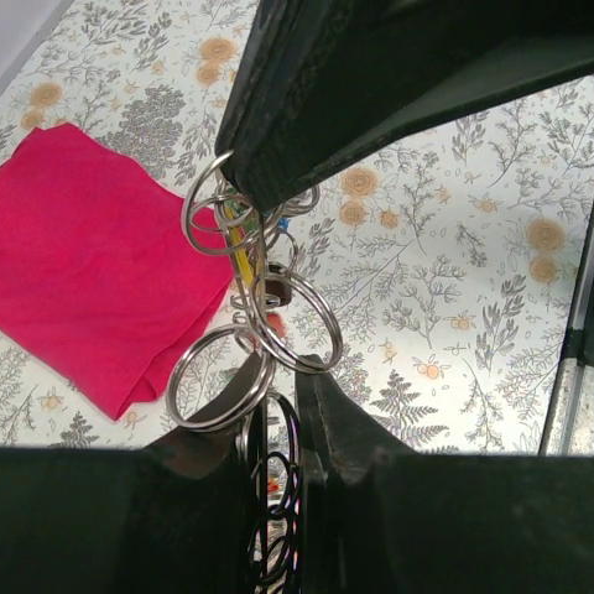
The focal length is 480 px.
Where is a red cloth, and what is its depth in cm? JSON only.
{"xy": [69, 250], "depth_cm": 49.3}
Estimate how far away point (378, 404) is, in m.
0.445
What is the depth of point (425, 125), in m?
0.088
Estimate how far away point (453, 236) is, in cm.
50.3
